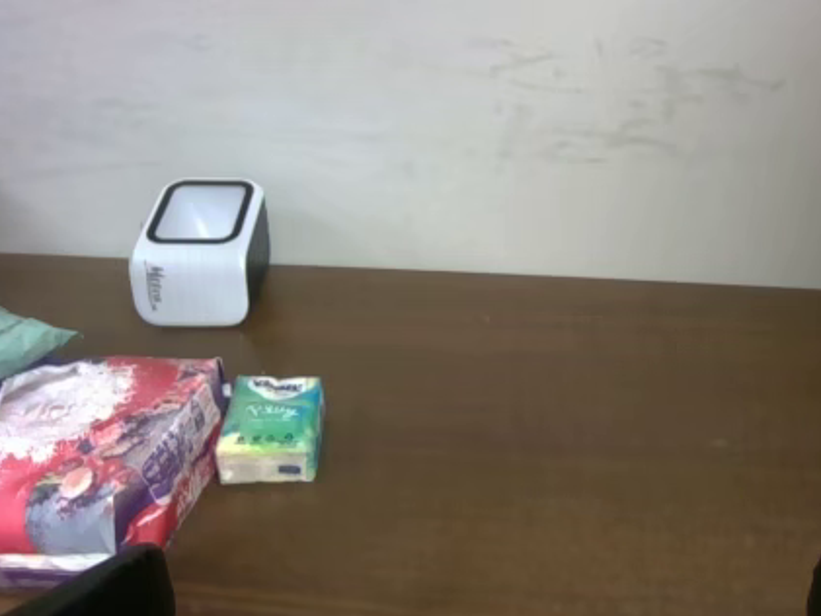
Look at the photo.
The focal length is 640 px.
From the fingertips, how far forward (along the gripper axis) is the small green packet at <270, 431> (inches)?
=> 9.0
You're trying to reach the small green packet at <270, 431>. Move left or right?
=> left
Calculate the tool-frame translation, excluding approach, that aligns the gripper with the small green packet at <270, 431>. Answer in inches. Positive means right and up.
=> (-4.7, -4.6)
